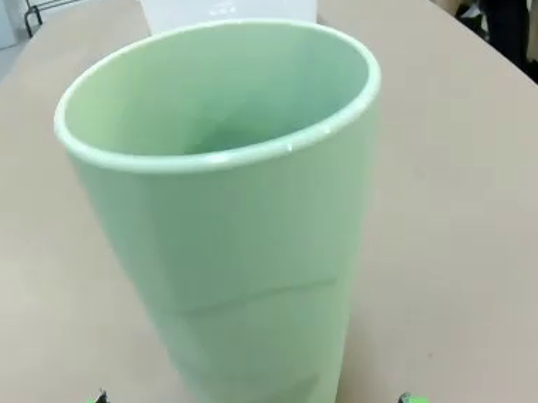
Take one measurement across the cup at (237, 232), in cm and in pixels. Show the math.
True size ≈ 7.1 cm
Opposite edges: (133, 284), (368, 169)
Apparent size = √((368 − 133)² + (284 − 169)²) = 262 px
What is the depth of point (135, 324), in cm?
28.2
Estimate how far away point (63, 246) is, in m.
0.337
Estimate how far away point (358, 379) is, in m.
0.241
